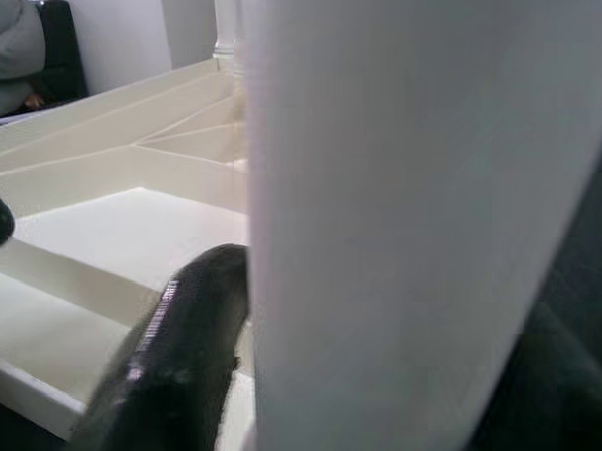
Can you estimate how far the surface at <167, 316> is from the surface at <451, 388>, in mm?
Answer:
~42 millimetres.
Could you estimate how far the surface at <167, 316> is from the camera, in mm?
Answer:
~62 millimetres.
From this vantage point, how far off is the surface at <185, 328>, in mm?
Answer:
~60 millimetres.
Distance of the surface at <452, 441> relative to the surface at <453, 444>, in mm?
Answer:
~1 millimetre.
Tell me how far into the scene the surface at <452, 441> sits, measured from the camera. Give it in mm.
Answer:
~62 millimetres.
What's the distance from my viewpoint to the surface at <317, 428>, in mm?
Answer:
~63 millimetres.
